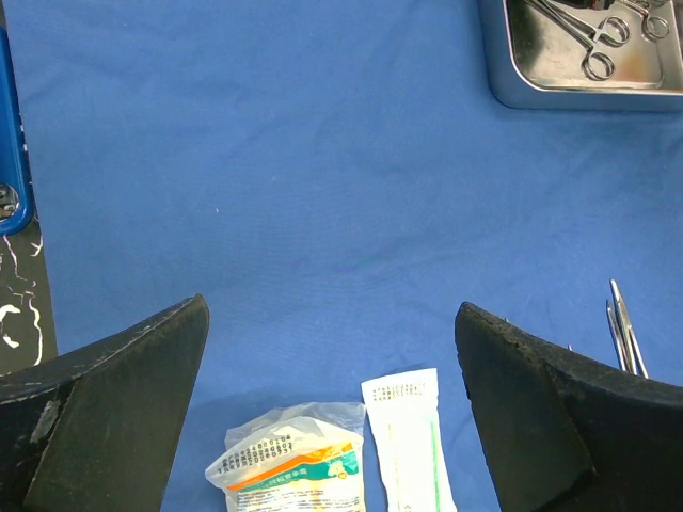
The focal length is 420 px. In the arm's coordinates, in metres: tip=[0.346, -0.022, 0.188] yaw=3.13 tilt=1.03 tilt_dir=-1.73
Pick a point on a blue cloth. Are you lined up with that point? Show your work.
Blue cloth: pixel (314, 165)
Spot straight below the gripper: (281, 314)
Error right in the image ~ 0.024 m
Error up in the image ~ 0.116 m
Image right, in the arm's axes = (cos(yaw), sin(yaw)) = (cos(3.13), sin(3.13)) = (-1.000, 0.012)
Image up, in the arm's axes = (-sin(yaw), cos(yaw)) = (-0.012, -1.000)
Move = error right * image right + error up * image up = 0.024 * (-1.000, 0.012) + 0.116 * (-0.012, -1.000) = (-0.025, -0.116) m
Goal = tip + move = (0.346, -0.022) + (-0.025, -0.116) = (0.321, -0.138) m
Length of the move = sqrt((-0.025)**2 + (-0.116)**2) = 0.119 m
Lined up (within 0.02 m)? 0.119 >= 0.02, so no
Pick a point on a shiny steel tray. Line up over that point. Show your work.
Shiny steel tray: pixel (535, 59)
Spot straight below the gripper: (281, 314)
Error right in the image ~ 0.231 m
Error up in the image ~ 0.238 m
Image right, in the arm's axes = (cos(yaw), sin(yaw)) = (cos(3.13), sin(3.13)) = (-1.000, 0.012)
Image up, in the arm's axes = (-sin(yaw), cos(yaw)) = (-0.012, -1.000)
Move = error right * image right + error up * image up = 0.231 * (-1.000, 0.012) + 0.238 * (-0.012, -1.000) = (-0.234, -0.235) m
Goal = tip + move = (0.346, -0.022) + (-0.234, -0.235) = (0.112, -0.257) m
Length of the move = sqrt((-0.234)**2 + (-0.235)**2) = 0.332 m
Lined up to begin with (within 0.02 m)? 0.332 >= 0.02, so no
